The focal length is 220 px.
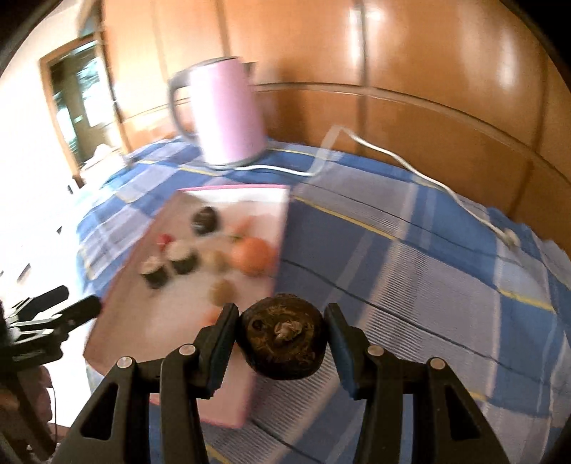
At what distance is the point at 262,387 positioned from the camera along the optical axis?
0.499ft

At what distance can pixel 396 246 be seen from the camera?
25.1cm

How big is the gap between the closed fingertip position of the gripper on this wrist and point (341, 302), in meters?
0.099

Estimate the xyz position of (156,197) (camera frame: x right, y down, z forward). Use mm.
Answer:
(-261, -106, 396)

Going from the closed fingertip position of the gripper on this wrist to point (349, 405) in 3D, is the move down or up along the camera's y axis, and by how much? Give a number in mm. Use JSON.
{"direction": "down", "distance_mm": 88}

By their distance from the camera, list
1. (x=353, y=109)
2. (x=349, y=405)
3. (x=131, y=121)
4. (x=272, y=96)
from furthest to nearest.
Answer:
(x=131, y=121) > (x=272, y=96) > (x=353, y=109) > (x=349, y=405)

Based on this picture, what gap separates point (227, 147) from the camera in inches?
15.49

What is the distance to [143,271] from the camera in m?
0.214

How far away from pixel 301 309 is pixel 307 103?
48.5 centimetres

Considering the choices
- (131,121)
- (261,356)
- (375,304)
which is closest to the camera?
(261,356)

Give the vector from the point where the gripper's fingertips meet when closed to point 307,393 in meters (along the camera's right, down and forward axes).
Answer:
(0.020, 0.079, 0.017)

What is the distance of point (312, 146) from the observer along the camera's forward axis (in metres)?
0.492

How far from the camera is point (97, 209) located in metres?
0.424

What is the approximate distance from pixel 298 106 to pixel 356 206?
311 mm

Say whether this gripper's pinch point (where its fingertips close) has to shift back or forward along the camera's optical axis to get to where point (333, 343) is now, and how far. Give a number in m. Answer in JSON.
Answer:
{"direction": "back", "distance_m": 0.039}

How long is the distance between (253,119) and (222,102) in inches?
2.88

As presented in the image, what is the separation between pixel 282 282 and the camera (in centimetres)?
22.6

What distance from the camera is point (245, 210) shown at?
1.015 ft

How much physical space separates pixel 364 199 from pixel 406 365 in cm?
29.0

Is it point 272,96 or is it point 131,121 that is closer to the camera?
point 272,96

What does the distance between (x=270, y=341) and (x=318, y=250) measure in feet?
0.571

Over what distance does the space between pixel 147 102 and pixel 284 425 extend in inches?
48.51

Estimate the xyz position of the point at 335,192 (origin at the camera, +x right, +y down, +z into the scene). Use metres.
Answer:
(0.085, -0.089, 0.333)

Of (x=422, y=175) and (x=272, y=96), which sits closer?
(x=422, y=175)

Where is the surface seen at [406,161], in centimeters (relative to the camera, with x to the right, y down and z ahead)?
(25.9, -18.2, 37.6)

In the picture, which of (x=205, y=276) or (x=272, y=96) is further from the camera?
(x=272, y=96)

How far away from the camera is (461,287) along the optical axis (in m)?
0.196
